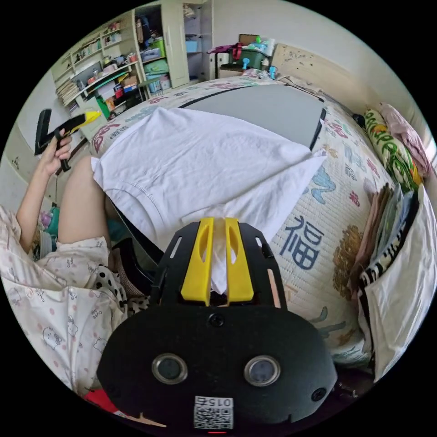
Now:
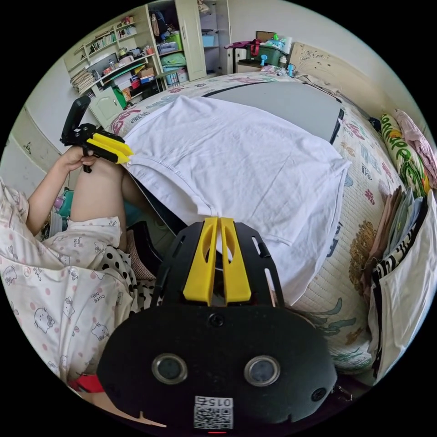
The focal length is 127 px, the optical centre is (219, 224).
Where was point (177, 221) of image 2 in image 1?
[153, 247]
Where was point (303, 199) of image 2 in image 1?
[279, 213]
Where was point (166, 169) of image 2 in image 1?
[140, 192]
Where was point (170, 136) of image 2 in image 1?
[144, 155]
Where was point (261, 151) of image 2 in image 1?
[234, 165]
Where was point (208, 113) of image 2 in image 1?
[183, 126]
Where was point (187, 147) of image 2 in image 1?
[160, 167]
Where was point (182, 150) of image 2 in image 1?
[156, 171]
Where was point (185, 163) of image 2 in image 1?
[157, 185]
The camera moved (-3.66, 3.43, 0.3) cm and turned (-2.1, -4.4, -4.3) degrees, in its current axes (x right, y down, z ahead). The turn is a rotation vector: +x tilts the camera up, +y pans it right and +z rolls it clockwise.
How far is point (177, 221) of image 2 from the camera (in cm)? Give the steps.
Match in image 1: (153, 247)
Lens distortion: too large to triangulate
Depth by eye: about 26.0 cm
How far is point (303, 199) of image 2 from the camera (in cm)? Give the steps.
Match in image 1: (279, 213)
Lens distortion: too large to triangulate
Depth by eye: about 25.6 cm
